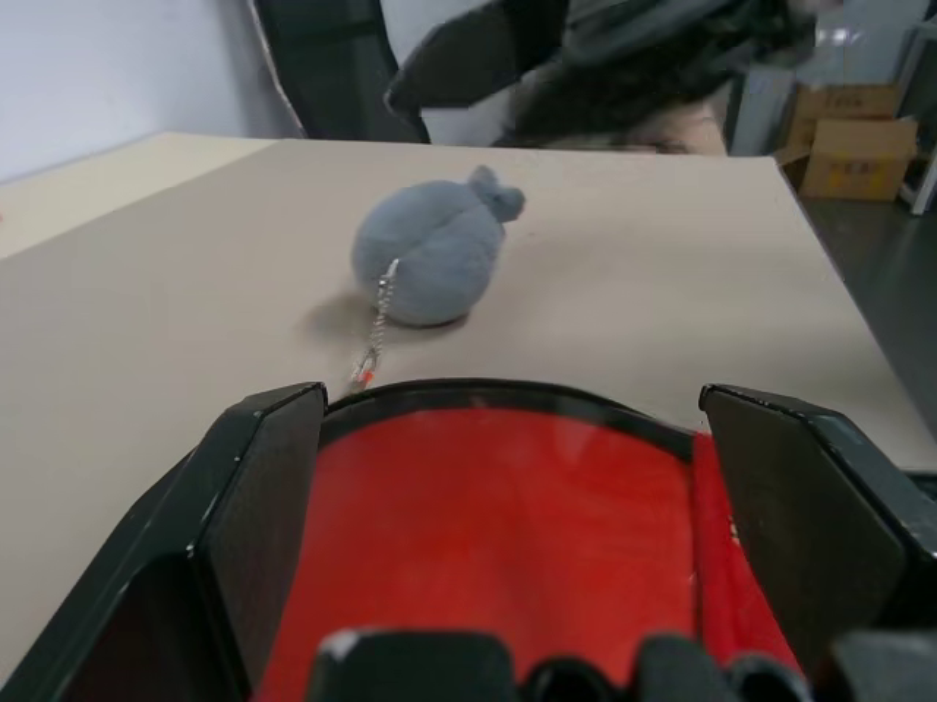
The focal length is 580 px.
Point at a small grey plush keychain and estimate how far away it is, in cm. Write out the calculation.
Pixel: (428, 262)
Edge pixels: (376, 210), (456, 320)
Span in the image = √((456 − 376)² + (320 − 210)²) = 136 px
Real span ≈ 7.4 cm
Distance = focal length × real span ÷ span in the image = 580 × 7.4 ÷ 136 = 31.6 cm
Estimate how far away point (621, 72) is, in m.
0.170
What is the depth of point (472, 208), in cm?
30.8
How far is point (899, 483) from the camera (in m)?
0.065
